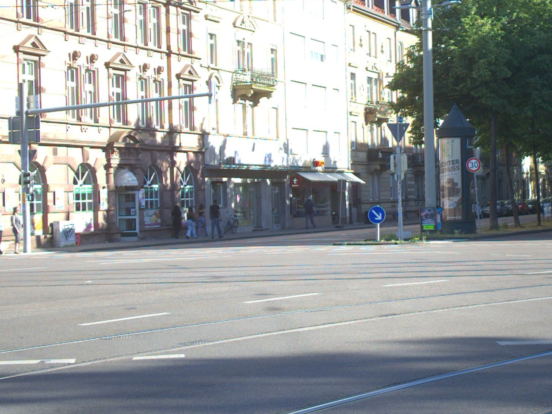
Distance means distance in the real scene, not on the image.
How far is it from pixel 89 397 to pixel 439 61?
41.2 meters

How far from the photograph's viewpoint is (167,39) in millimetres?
61962

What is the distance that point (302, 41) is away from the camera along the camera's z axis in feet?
252

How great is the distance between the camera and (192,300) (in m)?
17.8

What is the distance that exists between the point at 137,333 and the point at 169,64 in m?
48.4

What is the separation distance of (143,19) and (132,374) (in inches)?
1977

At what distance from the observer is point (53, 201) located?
52.4 metres

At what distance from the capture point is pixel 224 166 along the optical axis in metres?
65.6

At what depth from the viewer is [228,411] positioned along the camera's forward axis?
874cm

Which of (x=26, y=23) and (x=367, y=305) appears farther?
(x=26, y=23)

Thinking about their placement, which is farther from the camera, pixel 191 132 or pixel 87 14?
pixel 191 132

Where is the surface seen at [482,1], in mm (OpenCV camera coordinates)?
(9022, -8922, 55528)

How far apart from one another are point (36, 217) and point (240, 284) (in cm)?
2783

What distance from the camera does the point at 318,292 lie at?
1841cm

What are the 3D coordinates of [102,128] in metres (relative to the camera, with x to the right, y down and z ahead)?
(-7.57, -3.43, 55.84)

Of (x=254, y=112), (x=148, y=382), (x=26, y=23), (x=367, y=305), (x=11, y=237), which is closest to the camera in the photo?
(x=148, y=382)

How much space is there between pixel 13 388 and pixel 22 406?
3.57 feet

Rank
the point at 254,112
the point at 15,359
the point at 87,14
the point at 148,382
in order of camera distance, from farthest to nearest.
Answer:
the point at 254,112 > the point at 87,14 > the point at 15,359 > the point at 148,382

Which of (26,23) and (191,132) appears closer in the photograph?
(26,23)

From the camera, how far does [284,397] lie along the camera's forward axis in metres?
9.23

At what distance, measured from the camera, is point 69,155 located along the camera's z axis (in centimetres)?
5290

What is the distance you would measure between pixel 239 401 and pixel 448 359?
2.49 meters

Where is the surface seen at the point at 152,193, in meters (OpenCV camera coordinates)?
(-5.76, -0.62, 59.56)
